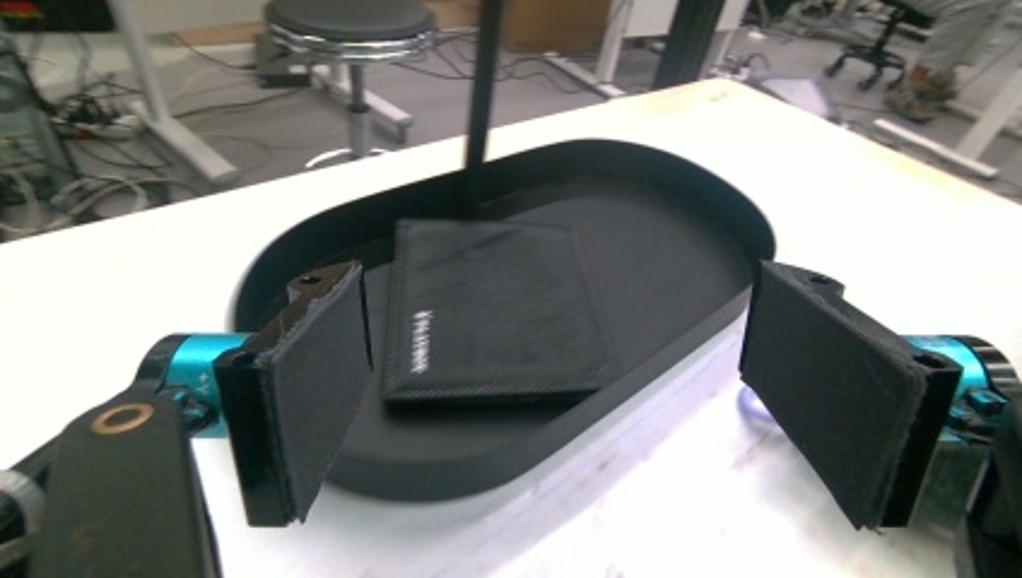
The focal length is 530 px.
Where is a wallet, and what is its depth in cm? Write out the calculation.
Pixel: (495, 309)
Endpoints: (389, 313), (596, 313)
Size in the image = 596 - 389 = 207 px
Actual size ≈ 9.6 cm
Distance from the camera = focal length × actual size / size in the image = 530 × 9.6 / 207 = 24.6 cm
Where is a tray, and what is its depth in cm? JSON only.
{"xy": [724, 205], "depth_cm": 33.0}
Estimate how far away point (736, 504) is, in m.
0.20
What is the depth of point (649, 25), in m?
2.05
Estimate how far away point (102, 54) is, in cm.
181.2
